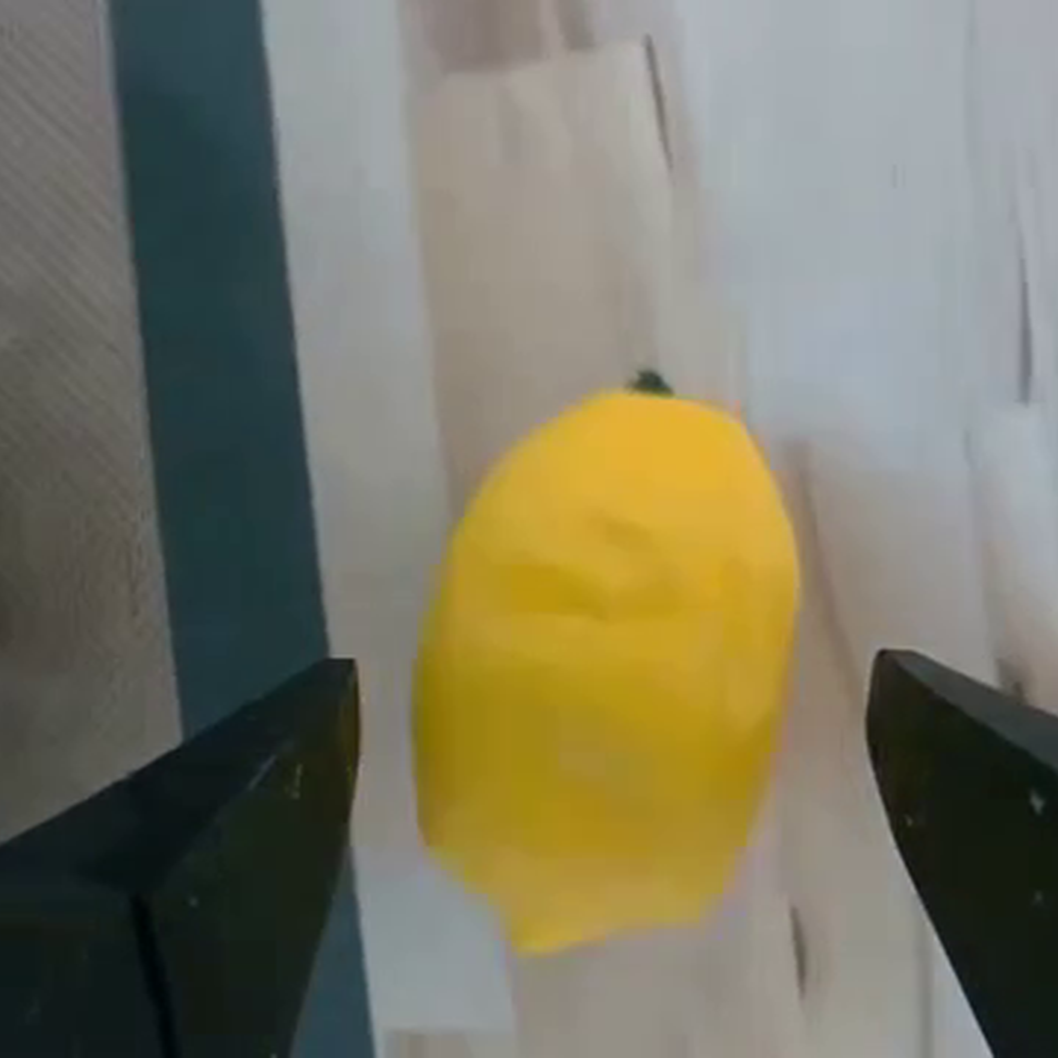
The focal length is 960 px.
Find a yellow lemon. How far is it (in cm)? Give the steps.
Location: (606, 662)
Edge pixels: (579, 940), (629, 390)
Span in pixels = sqrt((629 - 579)^2 + (940 - 390)^2) = 552 px
Physical span ≈ 6.5 cm
Depth = focal length * physical span / span in pixels = 960 * 6.5 / 552 = 11.3 cm
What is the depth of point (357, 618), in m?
0.150
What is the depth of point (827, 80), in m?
0.140
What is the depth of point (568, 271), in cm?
14.5
